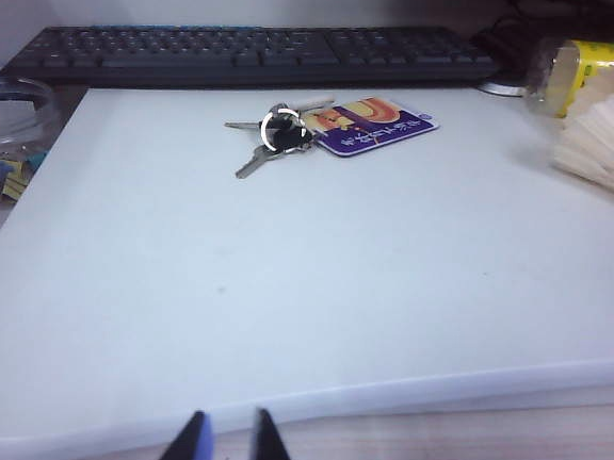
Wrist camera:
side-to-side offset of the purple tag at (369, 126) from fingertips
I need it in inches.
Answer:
For the fingers to line up with the purple tag at (369, 126), the hand should shift 3.0 in right.
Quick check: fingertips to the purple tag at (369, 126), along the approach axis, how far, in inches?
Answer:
Looking down the gripper's axis, the fingertips are behind the purple tag at (369, 126) by 12.2 in.
